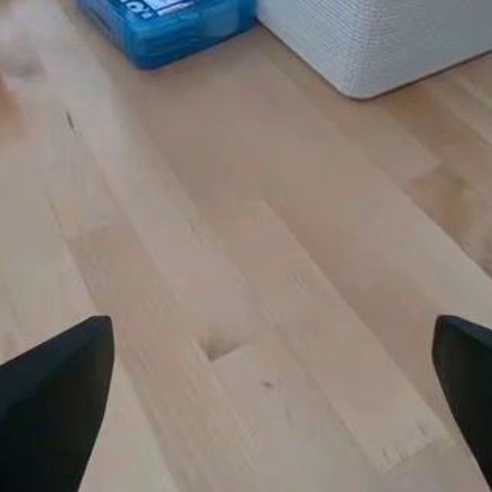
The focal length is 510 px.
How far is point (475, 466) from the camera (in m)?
0.26
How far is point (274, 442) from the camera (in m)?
0.27
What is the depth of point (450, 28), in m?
0.41
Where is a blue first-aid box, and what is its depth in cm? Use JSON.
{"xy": [165, 7], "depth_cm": 44.8}
